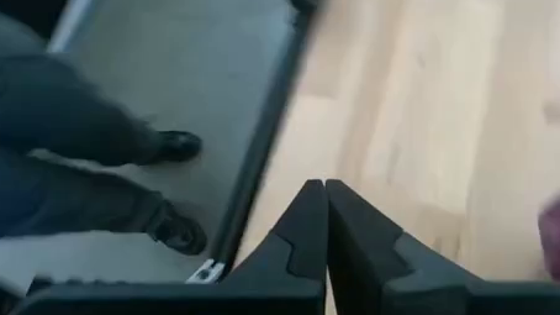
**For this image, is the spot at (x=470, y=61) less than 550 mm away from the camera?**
yes

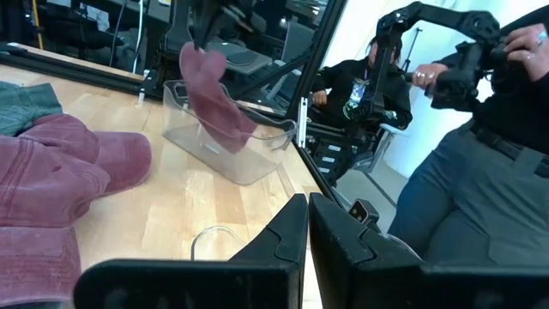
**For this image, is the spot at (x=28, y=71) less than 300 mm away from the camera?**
no

